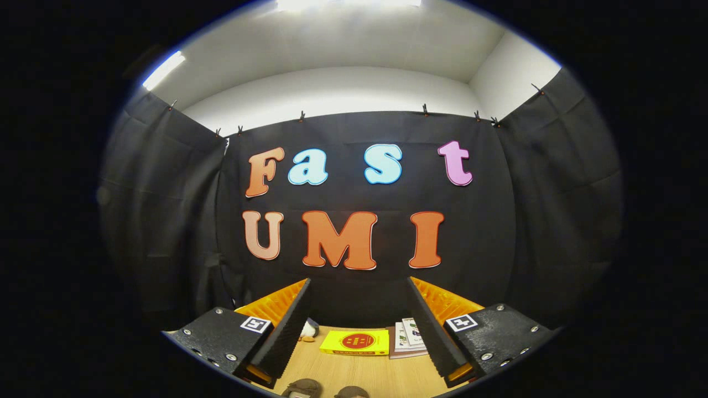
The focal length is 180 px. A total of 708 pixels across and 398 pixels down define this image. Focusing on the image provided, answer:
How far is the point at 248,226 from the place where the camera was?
0.96 metres

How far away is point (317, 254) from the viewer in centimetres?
87.0

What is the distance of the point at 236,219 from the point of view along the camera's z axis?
995 millimetres

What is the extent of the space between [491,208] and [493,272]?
1.387 feet

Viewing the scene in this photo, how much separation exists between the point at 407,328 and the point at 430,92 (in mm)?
2137

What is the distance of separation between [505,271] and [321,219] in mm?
1132

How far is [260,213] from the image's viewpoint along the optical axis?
974 mm

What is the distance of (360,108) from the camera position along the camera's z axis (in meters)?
1.29

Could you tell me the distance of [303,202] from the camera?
3.097 feet

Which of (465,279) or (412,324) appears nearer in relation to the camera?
(412,324)

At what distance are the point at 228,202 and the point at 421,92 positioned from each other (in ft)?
6.58

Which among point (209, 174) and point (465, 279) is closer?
point (465, 279)

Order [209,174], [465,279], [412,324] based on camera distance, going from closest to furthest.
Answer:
[412,324], [465,279], [209,174]

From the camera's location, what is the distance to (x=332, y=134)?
102.4 centimetres

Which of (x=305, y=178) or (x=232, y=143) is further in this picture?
(x=232, y=143)

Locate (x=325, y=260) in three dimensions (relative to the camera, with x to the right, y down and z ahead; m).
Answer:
(-0.172, 0.313, 0.864)

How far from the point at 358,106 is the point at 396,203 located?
1030 millimetres

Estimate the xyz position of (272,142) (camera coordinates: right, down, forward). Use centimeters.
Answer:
(-60.3, -50.3, 108.0)

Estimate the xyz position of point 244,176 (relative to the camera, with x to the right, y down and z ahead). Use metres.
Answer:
(-0.796, -0.240, 1.054)

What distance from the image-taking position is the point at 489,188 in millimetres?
865

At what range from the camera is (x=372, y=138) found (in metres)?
0.99

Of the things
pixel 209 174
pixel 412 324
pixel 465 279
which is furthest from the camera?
pixel 209 174

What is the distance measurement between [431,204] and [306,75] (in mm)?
2110
